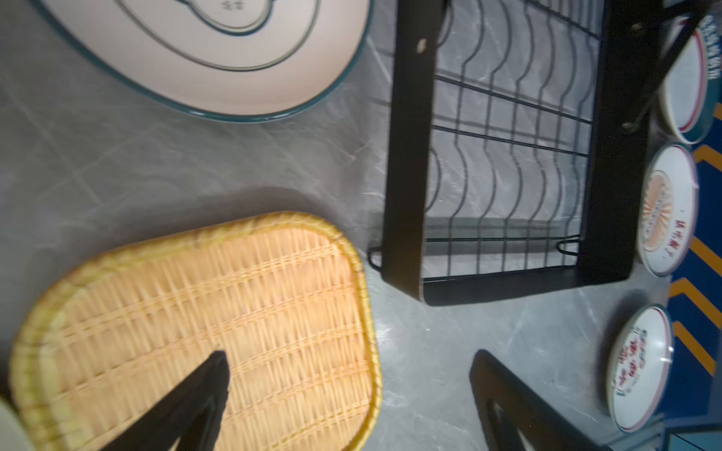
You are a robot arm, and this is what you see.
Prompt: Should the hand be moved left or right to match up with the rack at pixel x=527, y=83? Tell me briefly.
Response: Right!

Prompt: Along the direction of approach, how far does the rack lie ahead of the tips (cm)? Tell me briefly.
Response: Still 25.1 cm.

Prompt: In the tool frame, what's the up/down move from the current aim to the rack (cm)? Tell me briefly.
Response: A correction of 9.0 cm up.

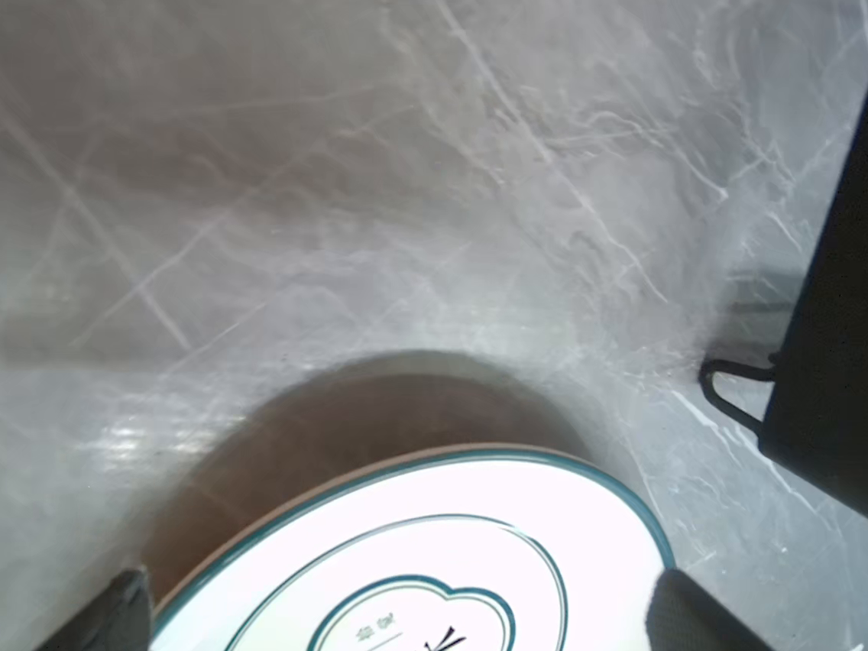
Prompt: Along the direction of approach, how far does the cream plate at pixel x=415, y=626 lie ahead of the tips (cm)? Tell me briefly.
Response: Still 4.8 cm.

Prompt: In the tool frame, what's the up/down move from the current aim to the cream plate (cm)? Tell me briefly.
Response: A correction of 8.1 cm down.

